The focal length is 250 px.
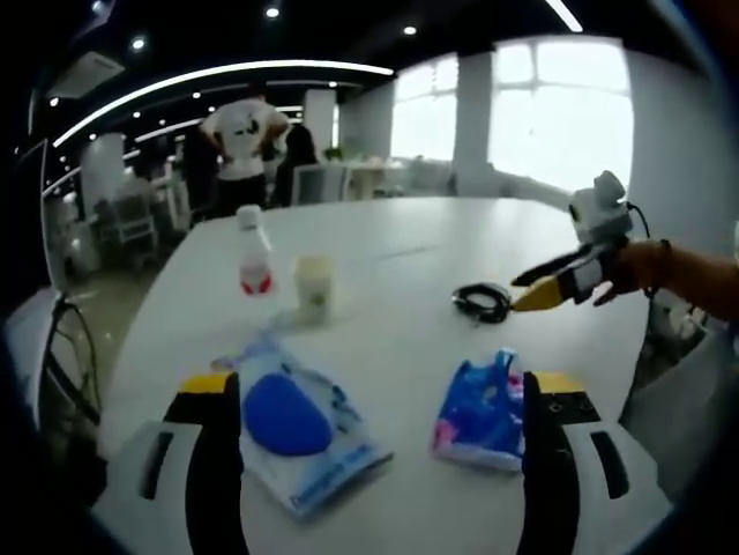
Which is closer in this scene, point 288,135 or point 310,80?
point 288,135

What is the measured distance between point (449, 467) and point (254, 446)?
0.18 m

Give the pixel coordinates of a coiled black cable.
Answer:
(482, 301)

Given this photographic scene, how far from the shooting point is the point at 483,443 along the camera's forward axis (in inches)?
6.79

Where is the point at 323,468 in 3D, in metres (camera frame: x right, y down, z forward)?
(-0.045, 0.160, 0.147)

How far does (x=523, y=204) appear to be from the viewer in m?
1.48

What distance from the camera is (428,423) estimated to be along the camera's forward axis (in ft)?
0.69

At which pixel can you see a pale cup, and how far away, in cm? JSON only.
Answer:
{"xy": [313, 286], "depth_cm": 31.8}

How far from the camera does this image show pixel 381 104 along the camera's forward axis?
13.693ft

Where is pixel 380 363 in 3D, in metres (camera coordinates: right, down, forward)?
(0.002, 0.113, 0.286)

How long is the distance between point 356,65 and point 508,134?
277.7 centimetres

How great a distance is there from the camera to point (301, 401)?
21.6 centimetres

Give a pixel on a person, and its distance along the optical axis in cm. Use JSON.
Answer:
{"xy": [245, 139], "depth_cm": 134.0}

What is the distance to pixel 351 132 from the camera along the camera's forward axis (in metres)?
5.37

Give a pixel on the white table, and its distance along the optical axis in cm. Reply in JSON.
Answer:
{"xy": [404, 236], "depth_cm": 69.8}

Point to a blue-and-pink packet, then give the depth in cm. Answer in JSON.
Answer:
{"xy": [482, 414], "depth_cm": 20.1}

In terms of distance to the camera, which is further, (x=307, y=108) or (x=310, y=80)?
(x=307, y=108)

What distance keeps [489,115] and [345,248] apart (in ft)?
9.23

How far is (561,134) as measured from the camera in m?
1.58

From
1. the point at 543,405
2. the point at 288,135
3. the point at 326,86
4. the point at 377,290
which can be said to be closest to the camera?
the point at 543,405

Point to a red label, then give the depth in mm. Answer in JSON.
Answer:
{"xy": [253, 266], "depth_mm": 278}

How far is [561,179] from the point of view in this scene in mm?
1753

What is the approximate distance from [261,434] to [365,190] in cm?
340.4
